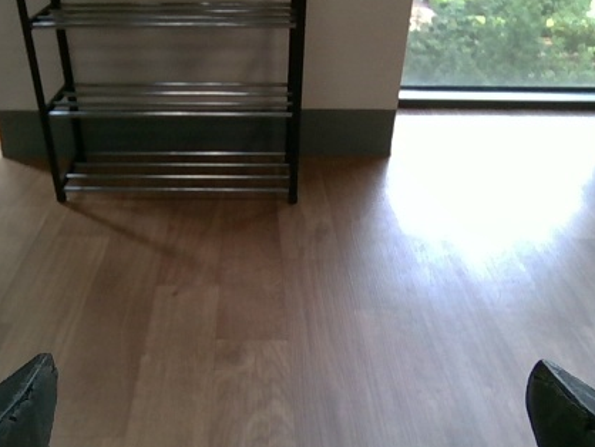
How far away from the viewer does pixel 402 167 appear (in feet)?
4.530

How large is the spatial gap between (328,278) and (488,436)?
366 millimetres

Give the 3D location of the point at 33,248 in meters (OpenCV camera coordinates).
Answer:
(-0.481, 0.045, 0.993)

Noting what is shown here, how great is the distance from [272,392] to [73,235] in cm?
53.0

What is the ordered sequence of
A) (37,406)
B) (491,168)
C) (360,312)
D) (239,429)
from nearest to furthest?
(37,406) → (239,429) → (360,312) → (491,168)

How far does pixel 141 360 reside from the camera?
2.549 ft

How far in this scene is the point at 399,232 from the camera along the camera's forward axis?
1.118 meters

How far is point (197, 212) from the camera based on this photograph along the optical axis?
1.146 m

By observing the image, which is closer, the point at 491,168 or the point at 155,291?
the point at 155,291

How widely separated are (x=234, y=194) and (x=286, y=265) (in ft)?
0.931

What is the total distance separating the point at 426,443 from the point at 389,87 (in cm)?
85.7

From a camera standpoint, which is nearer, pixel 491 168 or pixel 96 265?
pixel 96 265

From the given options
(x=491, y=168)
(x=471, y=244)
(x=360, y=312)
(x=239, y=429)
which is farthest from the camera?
(x=491, y=168)

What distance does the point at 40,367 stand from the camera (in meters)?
0.087

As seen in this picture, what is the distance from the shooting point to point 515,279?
1006 mm

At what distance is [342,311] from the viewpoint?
0.901m

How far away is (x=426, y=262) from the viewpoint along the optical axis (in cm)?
103.4

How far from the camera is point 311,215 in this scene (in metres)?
1.162

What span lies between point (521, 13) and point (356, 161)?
0.668 m

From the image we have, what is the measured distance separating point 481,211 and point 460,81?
0.628m

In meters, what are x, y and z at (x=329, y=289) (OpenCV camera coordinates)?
(0.052, 0.110, 0.948)

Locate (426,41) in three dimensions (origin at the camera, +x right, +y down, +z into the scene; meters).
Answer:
(0.357, -0.508, 1.644)

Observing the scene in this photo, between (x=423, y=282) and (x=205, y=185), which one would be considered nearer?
(x=423, y=282)
